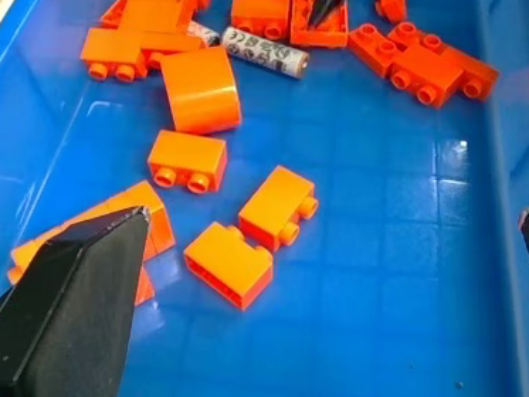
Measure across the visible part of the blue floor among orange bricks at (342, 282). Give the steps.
True size: about 13.3 cm
Edge pixels: (155, 282), (497, 282)
Size in the image = 497 - 155 = 342 px
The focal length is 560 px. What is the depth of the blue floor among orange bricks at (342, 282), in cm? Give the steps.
Depth = focal length * true size / size in the image = 560 * 13.3 / 342 = 21.8 cm
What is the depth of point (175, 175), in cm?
23.5
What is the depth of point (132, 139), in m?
0.25
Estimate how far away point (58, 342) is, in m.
0.07
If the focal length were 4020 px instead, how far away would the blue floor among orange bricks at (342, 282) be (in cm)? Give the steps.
Depth = focal length * true size / size in the image = 4020 * 13.3 / 342 = 156.3 cm
